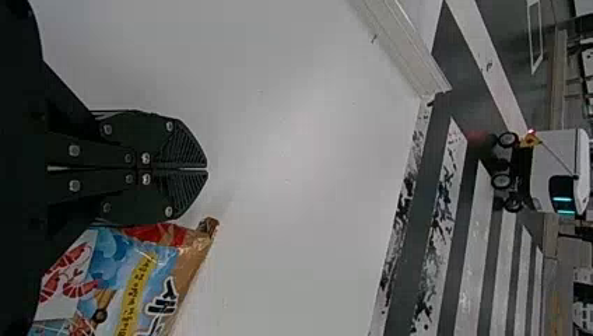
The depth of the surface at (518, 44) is 4089 mm.
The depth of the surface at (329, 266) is 324 mm.
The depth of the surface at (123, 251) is 144 mm.
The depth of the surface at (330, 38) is 338 mm.
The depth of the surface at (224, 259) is 241 mm.
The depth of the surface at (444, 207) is 2327 mm.
